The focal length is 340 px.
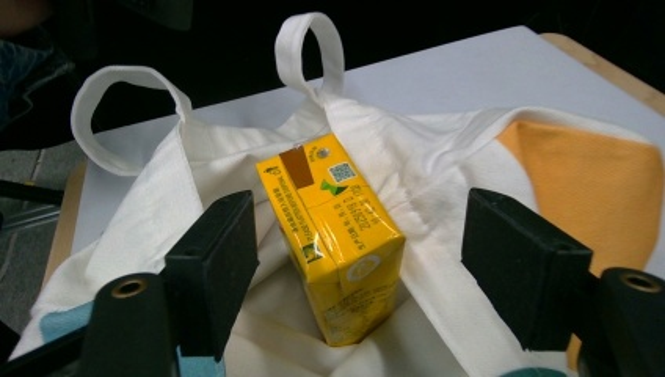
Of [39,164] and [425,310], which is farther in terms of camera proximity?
[39,164]

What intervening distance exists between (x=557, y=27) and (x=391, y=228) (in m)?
1.416

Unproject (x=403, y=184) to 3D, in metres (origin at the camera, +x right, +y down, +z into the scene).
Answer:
(0.034, -0.002, 0.163)

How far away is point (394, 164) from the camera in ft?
0.573

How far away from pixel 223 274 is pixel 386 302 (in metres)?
0.108

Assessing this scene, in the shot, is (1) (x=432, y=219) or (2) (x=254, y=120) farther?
(2) (x=254, y=120)

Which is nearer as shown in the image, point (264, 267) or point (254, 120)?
point (264, 267)

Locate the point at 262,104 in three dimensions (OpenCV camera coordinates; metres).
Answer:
(-0.073, -0.088, 0.358)

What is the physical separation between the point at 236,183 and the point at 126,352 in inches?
6.79

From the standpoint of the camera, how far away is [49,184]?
126.0cm

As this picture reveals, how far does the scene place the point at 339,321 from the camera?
0.154 metres

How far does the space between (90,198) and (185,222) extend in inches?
8.11

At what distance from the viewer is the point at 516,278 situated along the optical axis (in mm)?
76

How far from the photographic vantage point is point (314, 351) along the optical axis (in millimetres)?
182

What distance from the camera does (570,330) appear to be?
0.071 metres

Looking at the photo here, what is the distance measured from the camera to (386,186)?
17.0 centimetres

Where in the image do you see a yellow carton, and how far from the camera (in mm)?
(333,236), 126 mm

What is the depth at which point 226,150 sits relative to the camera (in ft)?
0.781
